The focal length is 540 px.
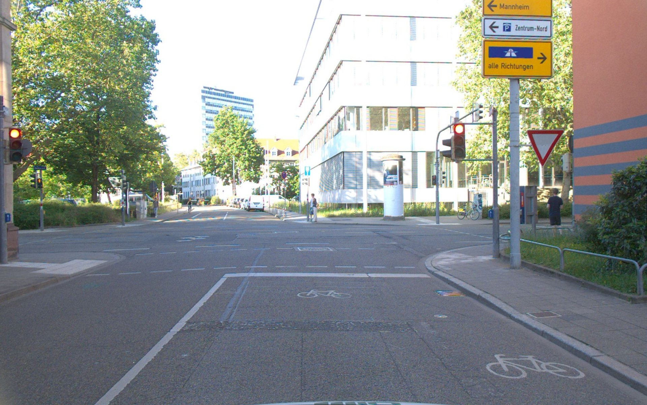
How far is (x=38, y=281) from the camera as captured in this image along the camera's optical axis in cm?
1084

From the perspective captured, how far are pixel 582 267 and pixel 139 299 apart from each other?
7.66m

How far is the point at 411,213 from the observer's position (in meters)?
40.4

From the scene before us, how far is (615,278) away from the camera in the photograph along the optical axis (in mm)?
8636

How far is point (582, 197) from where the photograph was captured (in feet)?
55.8

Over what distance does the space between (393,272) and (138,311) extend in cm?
564

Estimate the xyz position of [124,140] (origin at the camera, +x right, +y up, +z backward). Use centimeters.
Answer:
(-1435, 390, -3820)

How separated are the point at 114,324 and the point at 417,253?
9.99m

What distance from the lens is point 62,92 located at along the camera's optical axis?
3686 cm

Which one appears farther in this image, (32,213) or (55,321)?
(32,213)

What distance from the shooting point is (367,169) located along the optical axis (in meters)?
43.3

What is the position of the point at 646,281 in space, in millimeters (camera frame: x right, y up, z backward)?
(4694, -1162, -8036)

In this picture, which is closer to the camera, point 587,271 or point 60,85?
point 587,271

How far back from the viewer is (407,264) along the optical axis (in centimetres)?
1320

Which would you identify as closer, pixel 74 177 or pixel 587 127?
pixel 587 127

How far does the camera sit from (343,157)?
47344 mm

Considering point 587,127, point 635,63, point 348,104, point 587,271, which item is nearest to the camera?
point 587,271

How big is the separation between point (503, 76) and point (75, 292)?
924 cm

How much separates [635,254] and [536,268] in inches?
85.0

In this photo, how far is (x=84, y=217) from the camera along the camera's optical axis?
1360 inches

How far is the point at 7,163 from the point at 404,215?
3005 cm

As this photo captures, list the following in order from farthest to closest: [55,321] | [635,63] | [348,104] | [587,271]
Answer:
[348,104] → [635,63] → [587,271] → [55,321]

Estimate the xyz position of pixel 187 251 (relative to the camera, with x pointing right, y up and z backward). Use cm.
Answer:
(-429, -151, -1656)
